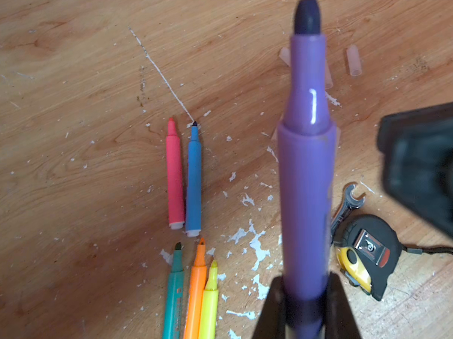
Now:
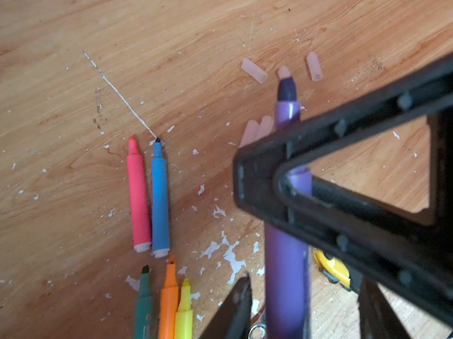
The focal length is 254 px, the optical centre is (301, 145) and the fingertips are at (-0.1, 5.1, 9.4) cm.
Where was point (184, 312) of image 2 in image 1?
[210, 290]
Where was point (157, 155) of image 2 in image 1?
[194, 138]
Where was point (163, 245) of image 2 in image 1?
[195, 225]
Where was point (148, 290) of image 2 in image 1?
[180, 266]
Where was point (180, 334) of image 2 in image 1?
[206, 310]
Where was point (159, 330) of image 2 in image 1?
[188, 303]
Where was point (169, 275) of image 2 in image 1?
[199, 255]
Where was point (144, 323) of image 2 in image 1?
[174, 295]
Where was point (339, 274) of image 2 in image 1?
[361, 278]
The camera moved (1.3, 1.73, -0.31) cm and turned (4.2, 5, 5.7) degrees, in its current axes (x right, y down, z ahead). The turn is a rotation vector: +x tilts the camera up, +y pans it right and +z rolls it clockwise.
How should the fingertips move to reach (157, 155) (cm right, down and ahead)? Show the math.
In image 1: (194, 138)
Lens distortion: small, but non-square pixels can throw off triangulation
Depth by eye ≈ 28.8 cm
Right of the camera = (x − centre x) × depth / focal length = (157 − 301) × 28.8 / 254 = -16.3 cm
Down from the camera = (y − centre y) × depth / focal length = (155 − 145) × 28.8 / 254 = 1.1 cm
Offset = (right, down, depth) − fingertips = (-16.3, 1.1, 28.8) − (-0.1, 5.1, 9.4) = (-16.2, -4.0, 19.4) cm
Between the fingers? no
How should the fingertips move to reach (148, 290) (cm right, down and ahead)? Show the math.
In image 1: (180, 266)
Lens distortion: small
Without the rotation = (180, 266) rotated by (-4.2, -5, -5.7) degrees = (161, 310)
Disparity in y = 310 − 290 = 20 px
Pixels from centre = 310 − 145 = 165 px
Depth = (focal length × move down − pixels from centre × move ahead) / disparity = (254 × 1.73 − 165 × (-0.31)) / 20 = (439.42 − (-51.15)) / 20 = 490.57 / 20 = 24.5 cm
Right of the camera ≈ -14.9 cm
Down from the camera ≈ 13.2 cm
Offset = (right, down, depth) − fingertips = (-14.9, 13.2, 24.5) − (-0.1, 5.1, 9.4) = (-14.8, 8.1, 15.1) cm
Between the fingers? no
